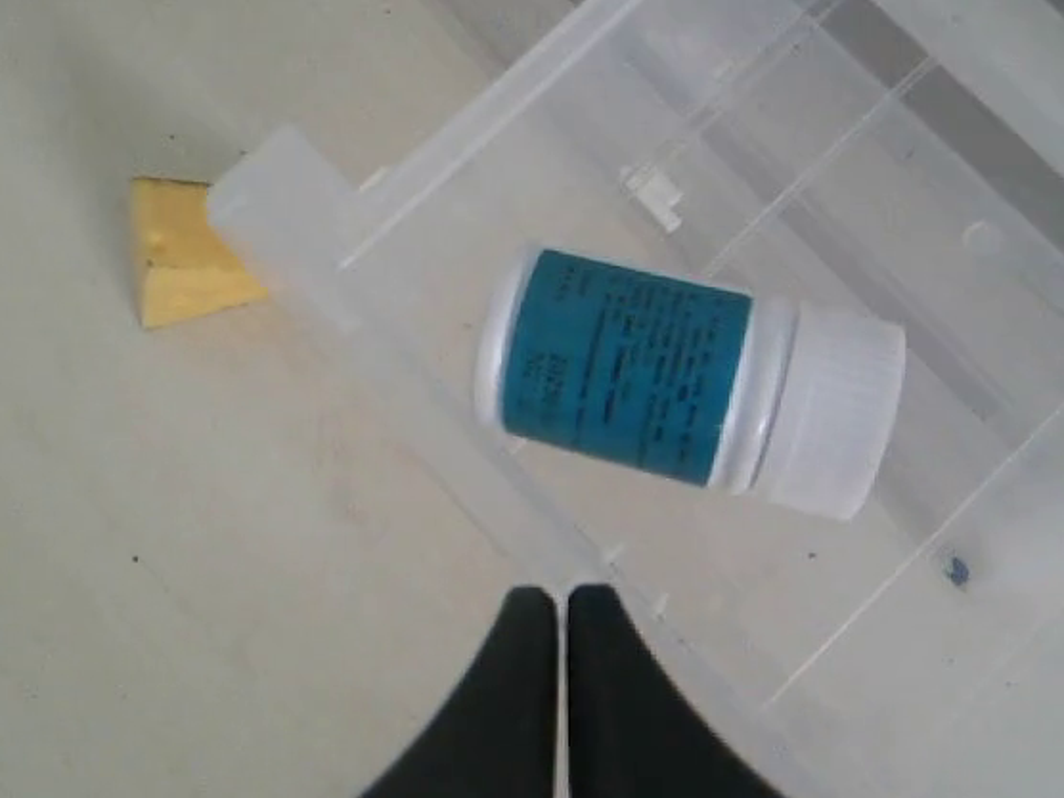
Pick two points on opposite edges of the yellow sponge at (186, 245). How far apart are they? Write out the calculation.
Actual size ~ 5.0 cm
Endpoints: (169, 181), (206, 315)
Apparent size = sqrt((206 - 169)**2 + (315 - 181)**2) = 139 px
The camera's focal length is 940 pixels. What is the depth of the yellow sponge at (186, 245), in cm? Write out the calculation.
Distance from the camera = focal length * actual size / apparent size = 940 * 5.0 / 139 = 33.8 cm
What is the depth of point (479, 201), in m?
0.373
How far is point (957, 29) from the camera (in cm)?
21.1
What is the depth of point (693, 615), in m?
0.326
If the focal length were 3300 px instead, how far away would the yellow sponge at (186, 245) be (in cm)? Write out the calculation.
Distance from the camera = focal length * actual size / apparent size = 3300 * 5.0 / 139 = 118.7 cm
